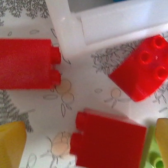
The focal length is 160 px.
Lateral offset, tool tip to the smooth-sided red brick located at (19,64)?
43 millimeters left

left or right for the flat red brick located at (109,145)
right

For the four-stud red brick located at (144,67), what's the left/right correction for the gripper?
40 millimeters right

In the approach direction, what's the distance between the fingertips and the smooth-sided red brick located at (19,64)?
~19 millimeters

